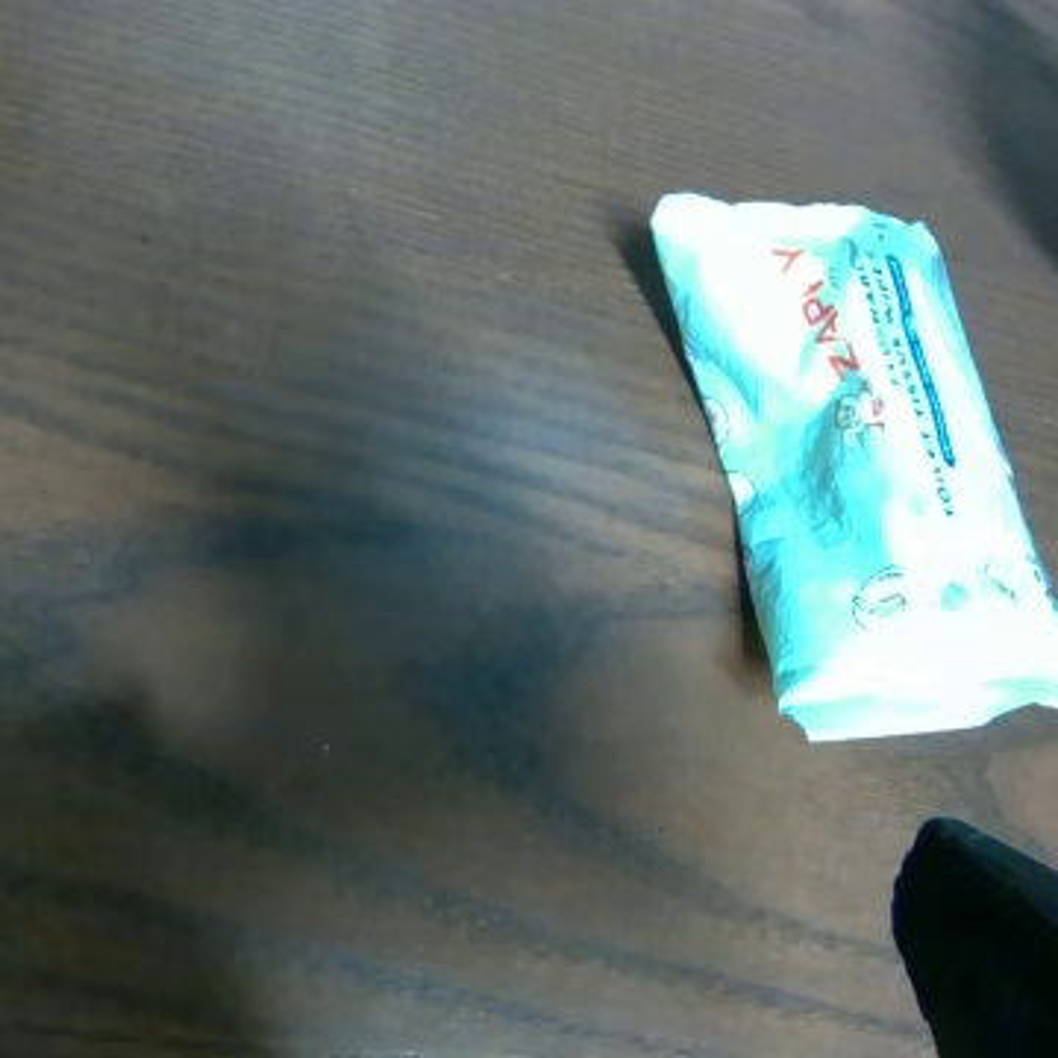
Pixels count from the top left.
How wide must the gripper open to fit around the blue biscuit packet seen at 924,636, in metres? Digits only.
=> 0.054
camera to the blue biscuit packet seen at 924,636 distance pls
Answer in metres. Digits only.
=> 0.181
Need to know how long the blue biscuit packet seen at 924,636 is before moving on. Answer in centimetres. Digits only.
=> 11.3
